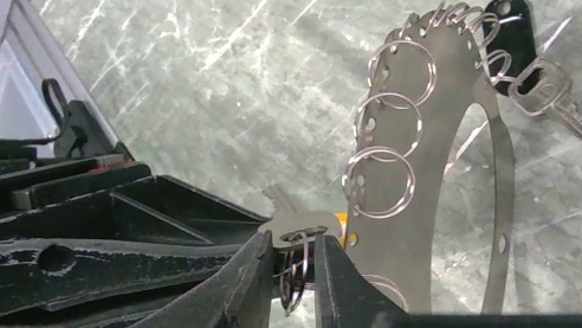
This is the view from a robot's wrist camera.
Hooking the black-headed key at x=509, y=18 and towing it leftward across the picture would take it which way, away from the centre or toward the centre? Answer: Toward the centre
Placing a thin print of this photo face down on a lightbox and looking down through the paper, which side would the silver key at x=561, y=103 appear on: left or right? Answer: Left
